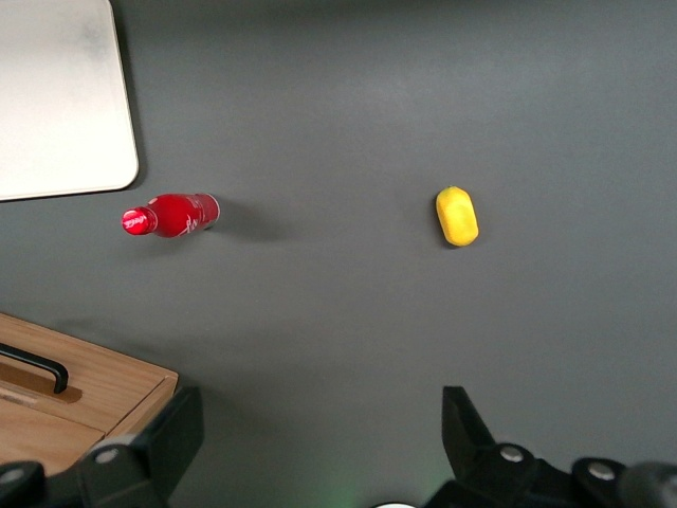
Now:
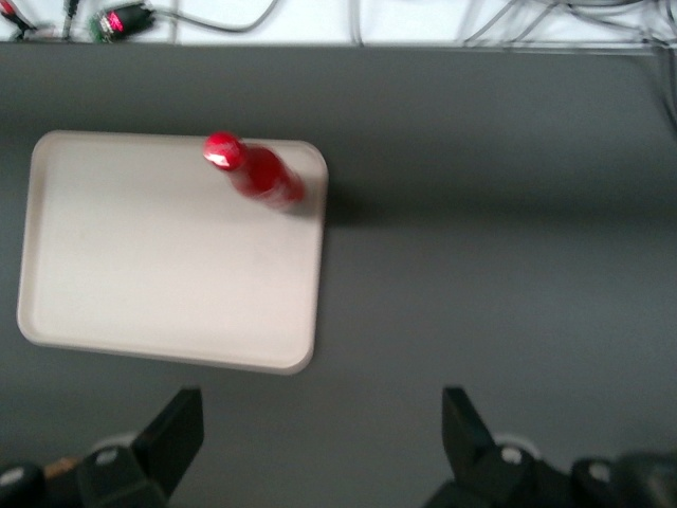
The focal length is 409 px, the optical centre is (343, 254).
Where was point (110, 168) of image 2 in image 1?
out of view
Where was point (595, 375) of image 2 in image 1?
[371, 150]
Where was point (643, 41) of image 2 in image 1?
out of view
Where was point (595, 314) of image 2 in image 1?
[364, 100]
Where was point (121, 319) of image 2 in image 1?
out of view
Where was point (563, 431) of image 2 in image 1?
[353, 199]
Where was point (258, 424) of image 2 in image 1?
[113, 241]
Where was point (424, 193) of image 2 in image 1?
[207, 15]
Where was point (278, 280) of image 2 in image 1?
[99, 116]
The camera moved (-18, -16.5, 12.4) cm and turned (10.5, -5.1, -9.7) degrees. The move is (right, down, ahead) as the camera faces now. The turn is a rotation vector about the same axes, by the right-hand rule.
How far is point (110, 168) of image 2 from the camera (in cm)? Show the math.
Match in image 1: out of view, so can't triangulate
Depth ≈ 51.6 cm
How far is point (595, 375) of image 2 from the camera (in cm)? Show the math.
Match in image 1: (371, 150)
Lens distortion: small
Corrected for the turn = (371, 150) rotated by (-10.5, 5.1, 9.7) degrees = (417, 235)
Disparity in x = 417 − 595 = -178 px
Pixels from centre = 417 − 343 = 74 px
Depth = (focal length × move right − pixels from centre × move ahead) / disparity = (409 × (-18) − 74 × 12.4) / (-178) = (-7362 − 917.6) / (-178) = -8279.6 / (-178) = 46.5 cm
